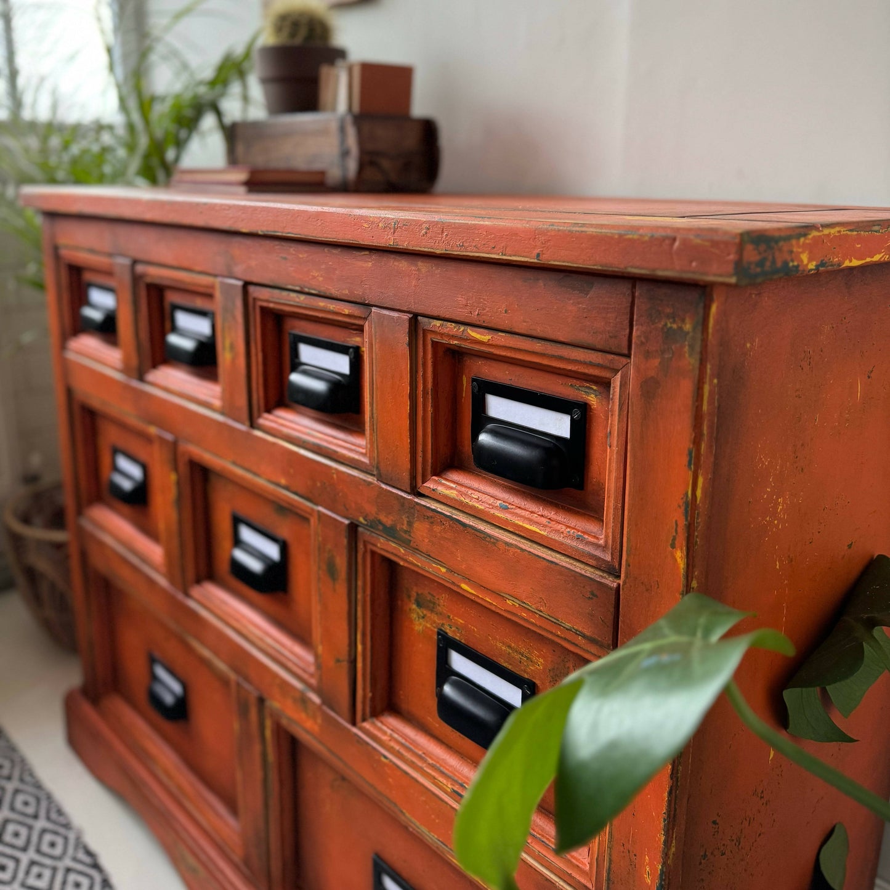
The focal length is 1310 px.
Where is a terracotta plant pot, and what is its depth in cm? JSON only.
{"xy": [293, 75], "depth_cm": 144.2}
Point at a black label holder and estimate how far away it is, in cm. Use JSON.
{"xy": [528, 435], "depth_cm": 89.9}
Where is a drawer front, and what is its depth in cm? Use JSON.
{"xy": [181, 709], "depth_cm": 137.5}
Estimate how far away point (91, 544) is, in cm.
149.4
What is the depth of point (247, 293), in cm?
111.8
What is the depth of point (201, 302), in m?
1.228
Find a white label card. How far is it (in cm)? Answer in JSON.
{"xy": [529, 416], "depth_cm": 90.5}
